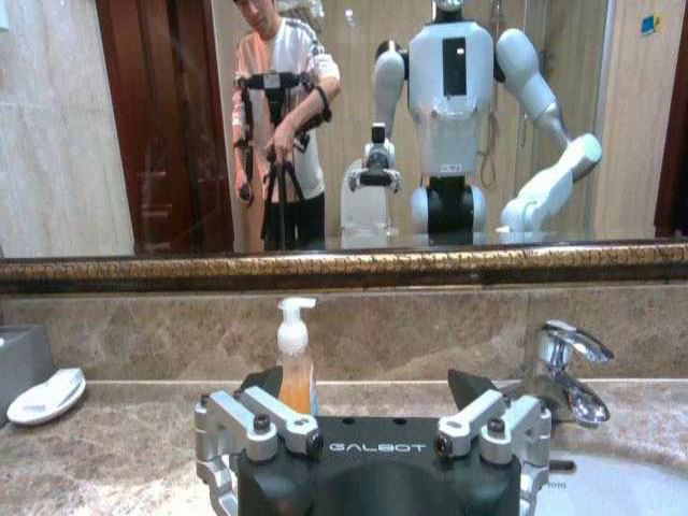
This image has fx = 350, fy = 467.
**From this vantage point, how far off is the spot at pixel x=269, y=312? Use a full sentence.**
The depth of the spot at pixel x=269, y=312 is 53.7 centimeters.

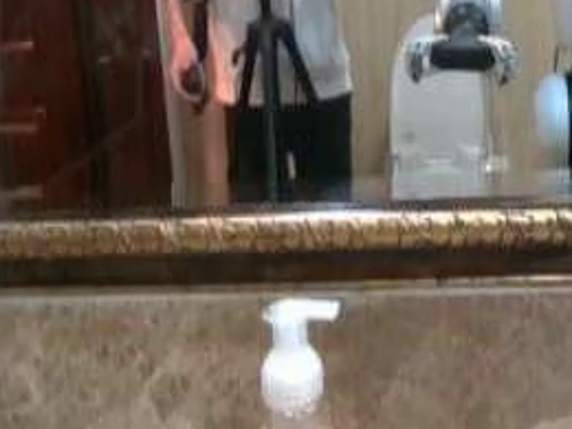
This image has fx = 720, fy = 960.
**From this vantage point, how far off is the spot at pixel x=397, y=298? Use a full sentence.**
The depth of the spot at pixel x=397, y=298 is 51.7 centimeters.

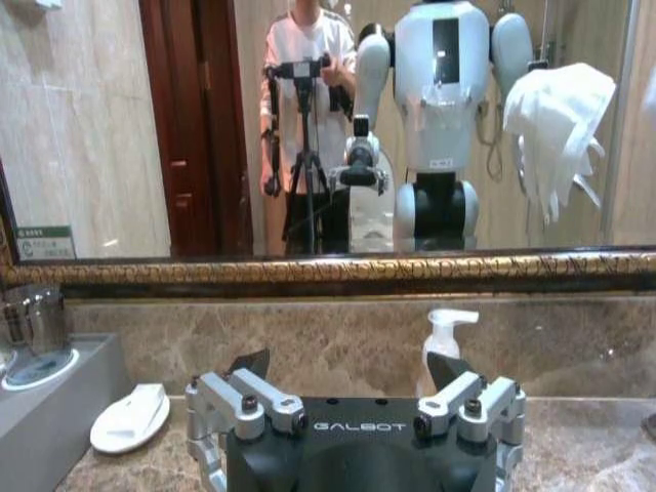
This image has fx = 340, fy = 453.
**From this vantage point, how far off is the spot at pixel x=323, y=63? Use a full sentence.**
The depth of the spot at pixel x=323, y=63 is 128.3 centimeters.

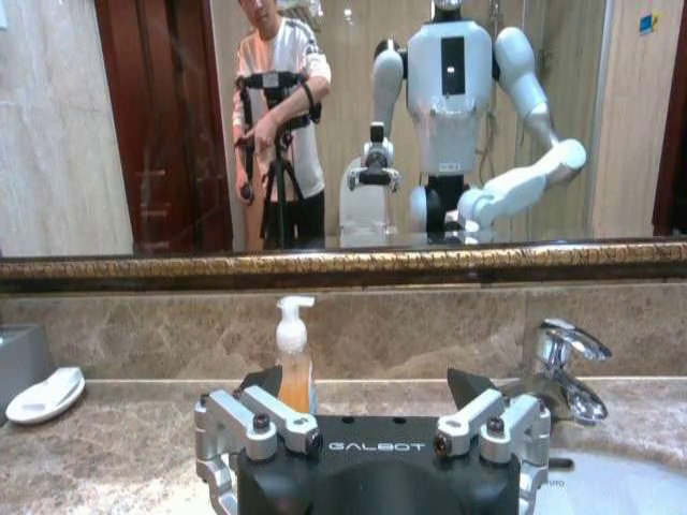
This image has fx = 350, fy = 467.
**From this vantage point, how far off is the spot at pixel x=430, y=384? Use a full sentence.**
The depth of the spot at pixel x=430, y=384 is 52.4 centimeters.

